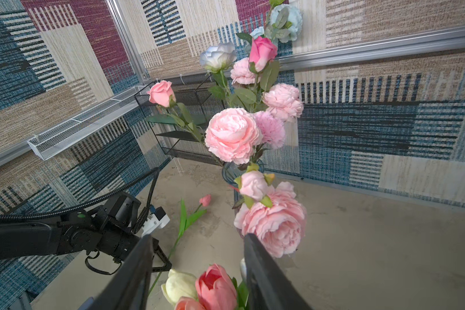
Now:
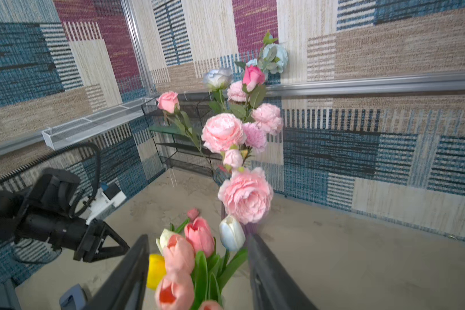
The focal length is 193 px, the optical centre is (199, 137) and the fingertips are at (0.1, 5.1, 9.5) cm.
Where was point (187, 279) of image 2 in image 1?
out of view
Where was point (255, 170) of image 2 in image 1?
[281, 189]
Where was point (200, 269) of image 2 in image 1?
out of view
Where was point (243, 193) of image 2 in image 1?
[270, 225]
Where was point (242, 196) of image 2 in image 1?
[269, 229]
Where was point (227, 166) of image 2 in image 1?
[247, 197]
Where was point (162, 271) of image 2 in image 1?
out of view
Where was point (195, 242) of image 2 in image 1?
[212, 304]
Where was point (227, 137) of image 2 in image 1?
[239, 140]
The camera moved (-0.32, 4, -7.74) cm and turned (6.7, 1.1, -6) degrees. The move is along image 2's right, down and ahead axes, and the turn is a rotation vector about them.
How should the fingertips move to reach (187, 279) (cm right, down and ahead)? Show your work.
Same point in image 1: out of view, so can't triangulate
Depth by eye ≈ 17.0 cm
Right of the camera ≈ -1.0 cm
Down from the camera ≈ 11.6 cm
Offset = (right, down, depth) - fingertips = (-1.0, 11.6, 17.0) - (0.1, 5.1, 9.5) = (-1.1, 6.5, 7.5) cm
If I closed now, would that point be between the fingertips? no
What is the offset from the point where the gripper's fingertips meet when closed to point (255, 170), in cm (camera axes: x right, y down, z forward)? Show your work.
Same point in image 1: (281, 189)
Lens distortion: small
Corrected for the turn = (281, 189) rotated by (-6.7, -1.1, 6) degrees = (273, 222)
Disparity in y = 222 - 170 = 52 px
Pixels from centre = 222 - 137 = 85 px
Depth = (focal length × move down - pixels from centre × move ahead) / disparity = (193 × 4 - 85 × (-7.74)) / 52 = (772 - (-657.9)) / 52 = 1429.9 / 52 = 27.5 cm
Right of the camera ≈ 8.1 cm
Down from the camera ≈ 4.4 cm
Offset = (right, down, depth) - fingertips = (8.1, 4.4, 27.5) - (0.1, 5.1, 9.5) = (8.0, -0.7, 18.0) cm
If I closed now, would that point be between the fingertips? no
